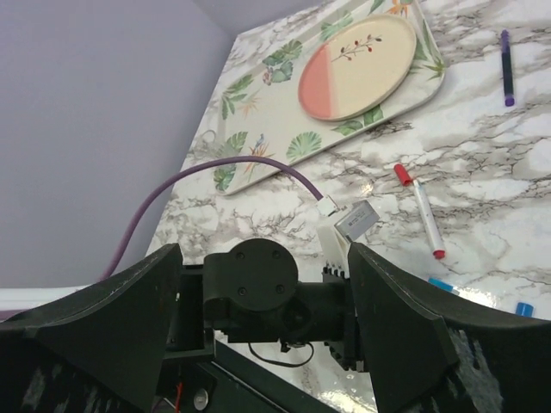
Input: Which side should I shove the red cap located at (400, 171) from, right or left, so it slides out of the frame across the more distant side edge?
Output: Right.
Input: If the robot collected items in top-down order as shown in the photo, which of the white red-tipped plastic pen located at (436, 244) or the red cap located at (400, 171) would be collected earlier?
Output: The red cap.
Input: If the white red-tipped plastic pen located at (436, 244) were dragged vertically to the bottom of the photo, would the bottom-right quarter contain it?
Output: Yes.
